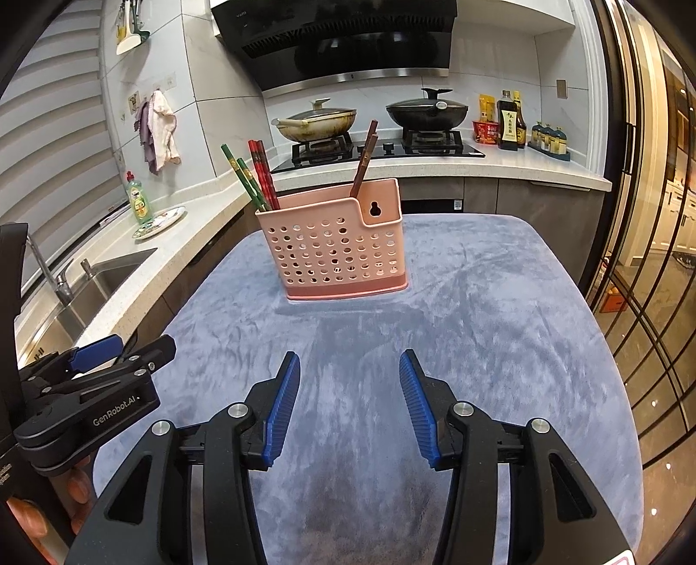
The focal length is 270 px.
The point at (195, 235) appears at a camera distance of 54.1 cm.
By my estimate, the point at (244, 74) is 85.6 cm from the camera.
From the camera's viewpoint, the farther of the point at (496, 185) and the point at (289, 111) is the point at (289, 111).
From the viewpoint of this photo, the point at (378, 133) is 115.1 cm away.
In this image, the depth of the point at (478, 298) is roughly 33.7 cm.
As the crow flies, the point at (195, 235) to the point at (478, 298) is 58.7 cm.
From where the picture was taken, the point at (424, 94) is about 99.4 cm away.
